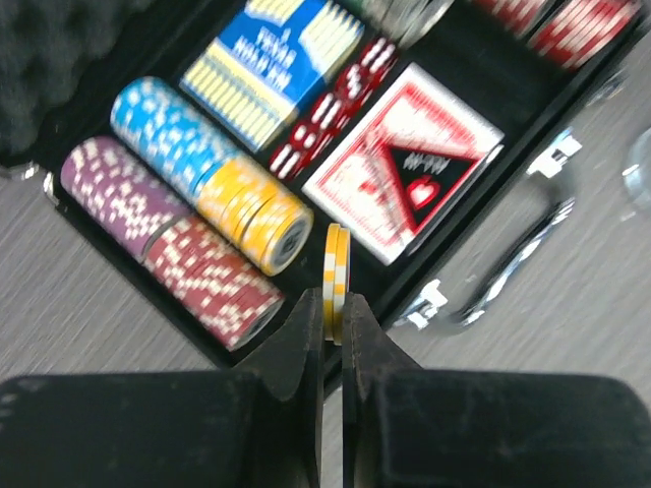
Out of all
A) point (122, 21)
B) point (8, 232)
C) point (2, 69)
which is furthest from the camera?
point (8, 232)

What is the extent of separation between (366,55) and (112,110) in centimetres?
14.5

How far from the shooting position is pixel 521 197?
253 millimetres

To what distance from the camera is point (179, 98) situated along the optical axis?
25.1 centimetres

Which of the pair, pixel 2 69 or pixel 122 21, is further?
pixel 122 21

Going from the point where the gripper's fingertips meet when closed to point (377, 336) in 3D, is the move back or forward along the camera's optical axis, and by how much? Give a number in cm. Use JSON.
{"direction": "back", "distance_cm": 5.1}

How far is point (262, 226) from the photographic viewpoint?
0.739ft

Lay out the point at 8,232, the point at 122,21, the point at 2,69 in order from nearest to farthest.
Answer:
the point at 2,69 → the point at 122,21 → the point at 8,232

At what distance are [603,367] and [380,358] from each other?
0.217 m

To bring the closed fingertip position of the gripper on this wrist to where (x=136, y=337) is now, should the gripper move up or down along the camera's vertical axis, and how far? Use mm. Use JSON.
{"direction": "down", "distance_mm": 40}

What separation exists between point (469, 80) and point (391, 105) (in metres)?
0.047

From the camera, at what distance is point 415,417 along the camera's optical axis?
0.108 feet

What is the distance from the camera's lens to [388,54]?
9.60 inches

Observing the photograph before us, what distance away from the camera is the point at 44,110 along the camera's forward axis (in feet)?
0.820

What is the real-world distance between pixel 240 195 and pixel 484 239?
0.463 ft

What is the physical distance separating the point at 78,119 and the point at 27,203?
0.088 m

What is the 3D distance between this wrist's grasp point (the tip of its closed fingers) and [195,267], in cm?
10.4

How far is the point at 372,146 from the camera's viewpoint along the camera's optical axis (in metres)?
0.239

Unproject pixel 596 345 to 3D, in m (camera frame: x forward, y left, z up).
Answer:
(0.241, -0.153, -0.057)

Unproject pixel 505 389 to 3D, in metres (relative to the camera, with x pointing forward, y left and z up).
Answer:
(0.033, -0.014, -0.011)

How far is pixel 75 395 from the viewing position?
0.034 metres

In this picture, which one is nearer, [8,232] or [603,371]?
[603,371]

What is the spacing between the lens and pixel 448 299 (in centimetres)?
25.4

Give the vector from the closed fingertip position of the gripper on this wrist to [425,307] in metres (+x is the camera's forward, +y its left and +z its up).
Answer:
(0.076, -0.051, -0.014)

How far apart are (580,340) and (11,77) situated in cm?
33.7

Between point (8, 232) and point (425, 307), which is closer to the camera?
point (425, 307)

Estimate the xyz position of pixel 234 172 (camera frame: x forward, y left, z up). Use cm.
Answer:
(23.2, 4.8, 3.8)
